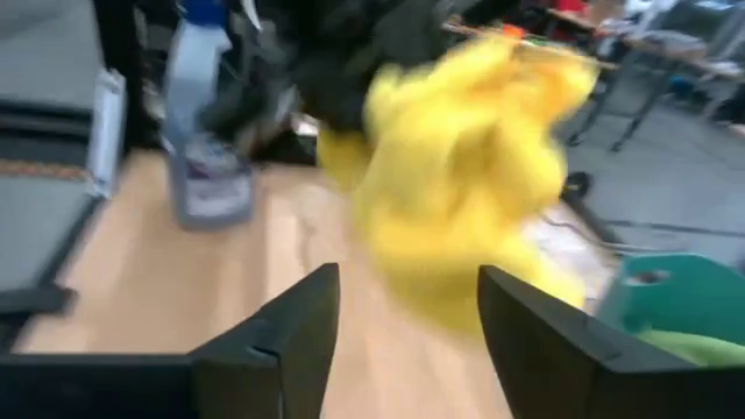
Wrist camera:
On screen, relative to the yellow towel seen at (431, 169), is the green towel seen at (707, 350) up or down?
down
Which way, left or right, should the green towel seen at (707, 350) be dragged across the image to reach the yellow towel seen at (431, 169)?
left
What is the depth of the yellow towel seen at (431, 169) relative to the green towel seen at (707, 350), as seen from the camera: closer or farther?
closer
